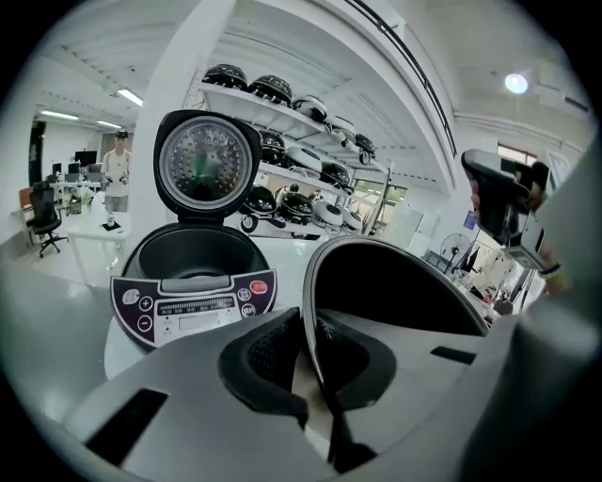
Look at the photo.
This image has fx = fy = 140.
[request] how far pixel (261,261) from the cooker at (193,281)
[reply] About 6.5 in.
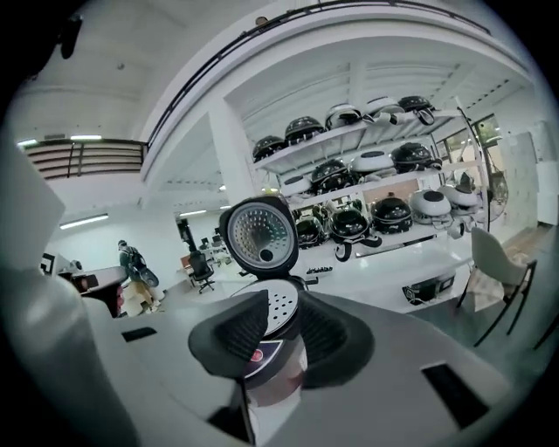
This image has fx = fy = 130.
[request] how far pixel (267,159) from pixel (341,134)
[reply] About 23.5 in.
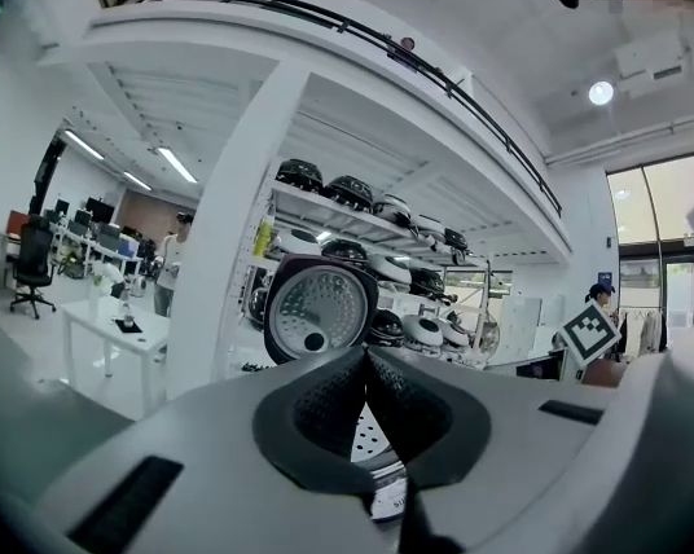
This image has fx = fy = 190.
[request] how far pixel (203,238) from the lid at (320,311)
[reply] About 28.3 in.
